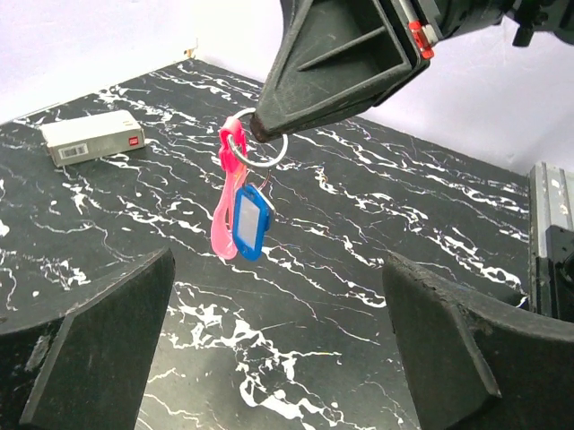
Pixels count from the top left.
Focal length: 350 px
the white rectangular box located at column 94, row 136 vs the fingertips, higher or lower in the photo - higher
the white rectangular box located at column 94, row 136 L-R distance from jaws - 0.237 meters left
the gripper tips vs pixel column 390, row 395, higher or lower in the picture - higher
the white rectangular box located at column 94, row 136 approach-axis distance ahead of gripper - 0.281 meters
